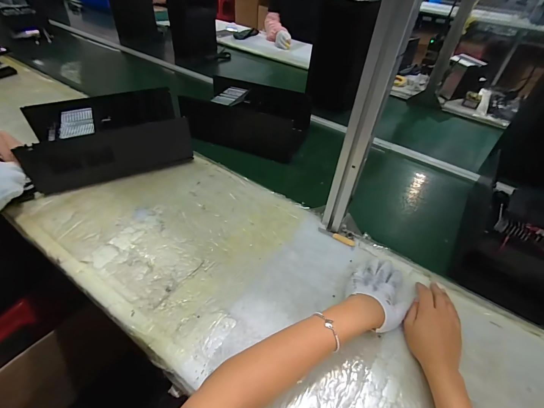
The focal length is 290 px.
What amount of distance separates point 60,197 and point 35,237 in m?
0.13

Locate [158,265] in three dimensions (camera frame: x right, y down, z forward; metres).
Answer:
(-0.217, 0.117, 0.550)

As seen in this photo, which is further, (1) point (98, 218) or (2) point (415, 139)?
(2) point (415, 139)

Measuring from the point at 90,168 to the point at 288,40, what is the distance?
4.300 ft

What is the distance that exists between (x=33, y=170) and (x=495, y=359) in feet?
3.05

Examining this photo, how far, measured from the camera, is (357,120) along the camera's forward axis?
0.46 m

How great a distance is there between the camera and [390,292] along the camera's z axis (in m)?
0.51

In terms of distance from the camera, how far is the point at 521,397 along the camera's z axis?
0.43m

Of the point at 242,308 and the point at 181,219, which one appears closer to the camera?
the point at 242,308

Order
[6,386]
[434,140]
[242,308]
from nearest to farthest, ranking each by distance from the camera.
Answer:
[242,308] < [6,386] < [434,140]

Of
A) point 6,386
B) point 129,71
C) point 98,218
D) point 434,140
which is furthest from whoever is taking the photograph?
point 129,71

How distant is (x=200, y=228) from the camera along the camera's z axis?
61.9cm

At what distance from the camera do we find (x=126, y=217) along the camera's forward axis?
24.64 inches

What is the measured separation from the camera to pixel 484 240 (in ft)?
1.79

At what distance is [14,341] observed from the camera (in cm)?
87.4

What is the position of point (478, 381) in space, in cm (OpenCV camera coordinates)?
(31.3, 26.8, 43.7)

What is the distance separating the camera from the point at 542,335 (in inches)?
19.51

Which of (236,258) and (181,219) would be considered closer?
(236,258)

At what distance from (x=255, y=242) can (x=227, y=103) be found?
44.9 centimetres

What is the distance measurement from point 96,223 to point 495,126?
1.33 m

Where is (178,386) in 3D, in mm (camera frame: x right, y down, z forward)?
(-134, 263, 416)

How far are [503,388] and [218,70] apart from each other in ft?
5.07

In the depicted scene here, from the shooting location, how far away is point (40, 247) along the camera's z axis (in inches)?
22.22
